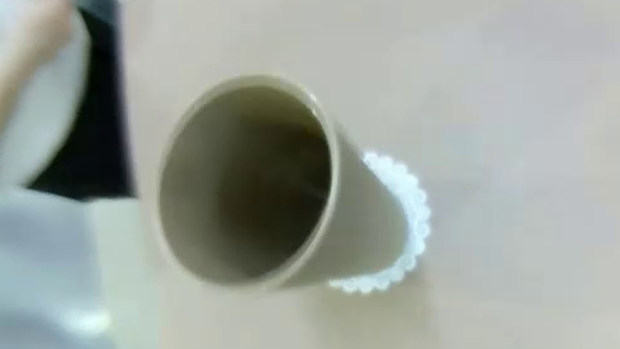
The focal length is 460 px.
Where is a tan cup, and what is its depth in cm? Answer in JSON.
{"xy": [273, 202], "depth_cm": 27.3}
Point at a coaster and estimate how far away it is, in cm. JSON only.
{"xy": [413, 246], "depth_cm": 30.7}
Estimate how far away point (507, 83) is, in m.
0.30
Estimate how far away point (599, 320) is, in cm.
26.6
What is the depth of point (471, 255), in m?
0.30
